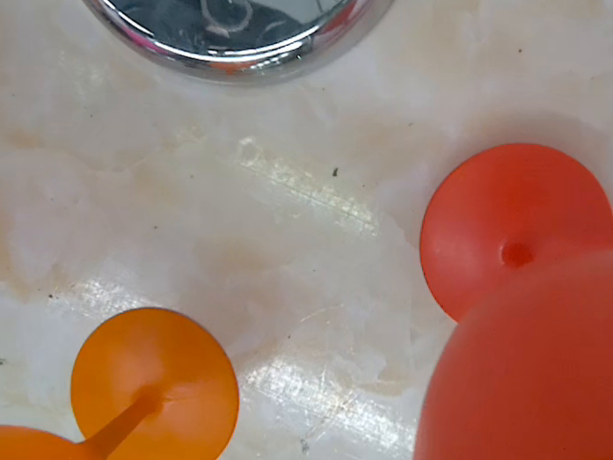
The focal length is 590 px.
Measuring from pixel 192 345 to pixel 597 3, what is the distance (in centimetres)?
21.4

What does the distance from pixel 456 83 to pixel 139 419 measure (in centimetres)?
18.6

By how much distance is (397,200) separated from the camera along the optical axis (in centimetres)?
24.2

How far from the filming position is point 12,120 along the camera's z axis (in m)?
0.274

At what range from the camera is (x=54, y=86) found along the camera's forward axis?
26.7 centimetres

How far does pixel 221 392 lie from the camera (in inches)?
10.70

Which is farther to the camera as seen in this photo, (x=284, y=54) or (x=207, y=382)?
(x=207, y=382)

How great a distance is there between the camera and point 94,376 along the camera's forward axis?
284 mm

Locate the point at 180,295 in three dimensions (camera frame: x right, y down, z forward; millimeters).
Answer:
(-51, 26, 270)

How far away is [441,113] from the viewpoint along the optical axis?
0.232 m

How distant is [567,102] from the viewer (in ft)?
0.721

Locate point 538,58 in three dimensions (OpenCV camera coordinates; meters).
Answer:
(0.093, -0.064, 0.220)

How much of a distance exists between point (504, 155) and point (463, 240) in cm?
3.7

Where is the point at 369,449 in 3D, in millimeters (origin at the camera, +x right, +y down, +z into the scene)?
(30, 90, 262)

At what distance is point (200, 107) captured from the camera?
255 millimetres

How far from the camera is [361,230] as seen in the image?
0.811 ft

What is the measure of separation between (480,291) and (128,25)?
168 mm

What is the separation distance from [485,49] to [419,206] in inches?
2.55

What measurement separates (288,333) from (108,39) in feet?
0.450
